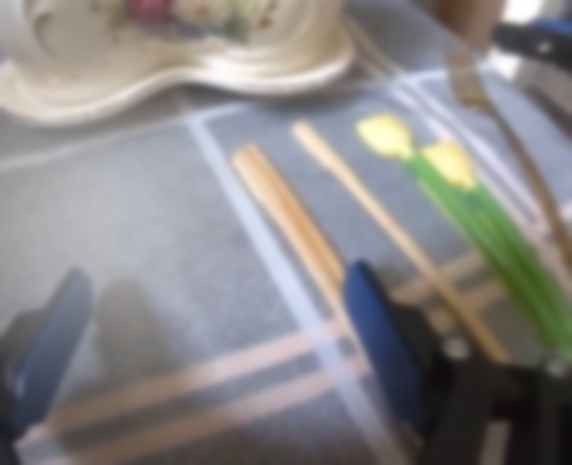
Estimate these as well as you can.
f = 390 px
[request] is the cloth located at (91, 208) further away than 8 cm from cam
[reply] yes
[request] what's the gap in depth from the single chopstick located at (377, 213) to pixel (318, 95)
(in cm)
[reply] around 3.8 cm
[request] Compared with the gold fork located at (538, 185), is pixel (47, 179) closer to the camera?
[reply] yes
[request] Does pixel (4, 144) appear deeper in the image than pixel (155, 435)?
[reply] yes
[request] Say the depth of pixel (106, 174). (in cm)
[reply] around 15.0 cm
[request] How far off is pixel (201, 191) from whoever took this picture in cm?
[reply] around 15.1 cm
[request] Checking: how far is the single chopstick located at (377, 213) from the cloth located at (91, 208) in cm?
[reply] around 11.4 cm
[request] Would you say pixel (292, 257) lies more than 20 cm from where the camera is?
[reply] no
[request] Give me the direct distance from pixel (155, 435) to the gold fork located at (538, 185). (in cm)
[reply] around 20.1 cm
